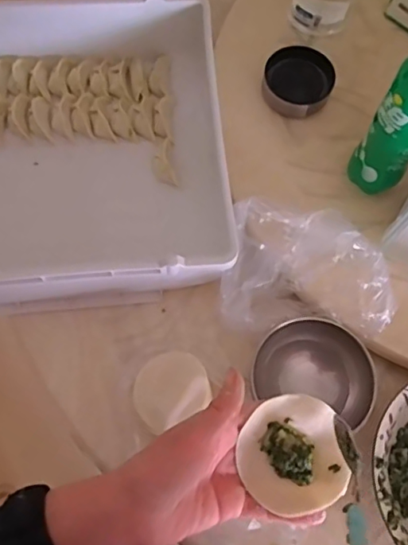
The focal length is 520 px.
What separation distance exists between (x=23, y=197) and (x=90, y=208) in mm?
85

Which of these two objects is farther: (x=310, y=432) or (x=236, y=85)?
(x=236, y=85)

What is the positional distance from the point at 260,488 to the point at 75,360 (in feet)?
0.955

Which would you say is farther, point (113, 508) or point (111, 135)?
point (111, 135)

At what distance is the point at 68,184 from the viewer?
2.096 feet

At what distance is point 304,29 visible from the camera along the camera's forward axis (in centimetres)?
70.7

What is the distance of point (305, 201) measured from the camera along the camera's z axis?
61.7 cm

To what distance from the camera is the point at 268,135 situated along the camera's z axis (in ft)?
2.082

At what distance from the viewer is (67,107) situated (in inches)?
25.90

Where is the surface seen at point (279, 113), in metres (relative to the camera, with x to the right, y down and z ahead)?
(0.094, -0.198, 0.645)

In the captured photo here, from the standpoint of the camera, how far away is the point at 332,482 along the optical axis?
0.351 metres

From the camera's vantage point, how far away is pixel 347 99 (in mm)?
660

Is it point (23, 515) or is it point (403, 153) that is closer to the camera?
point (23, 515)

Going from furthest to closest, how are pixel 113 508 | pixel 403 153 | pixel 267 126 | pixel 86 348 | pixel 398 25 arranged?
pixel 398 25 → pixel 267 126 → pixel 86 348 → pixel 403 153 → pixel 113 508

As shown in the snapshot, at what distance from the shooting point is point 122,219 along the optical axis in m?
0.640

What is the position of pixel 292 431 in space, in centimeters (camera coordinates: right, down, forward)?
(6.0, 10.9, 35.9)

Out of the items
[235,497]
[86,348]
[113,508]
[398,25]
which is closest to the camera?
[113,508]

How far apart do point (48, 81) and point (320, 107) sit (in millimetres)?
353

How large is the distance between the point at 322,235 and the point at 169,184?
211 millimetres

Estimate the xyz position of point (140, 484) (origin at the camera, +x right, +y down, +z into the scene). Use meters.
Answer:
(-0.039, 0.129, 0.316)

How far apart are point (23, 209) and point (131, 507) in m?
0.425

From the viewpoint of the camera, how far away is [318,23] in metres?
0.673

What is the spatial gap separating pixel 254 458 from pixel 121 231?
0.361 m
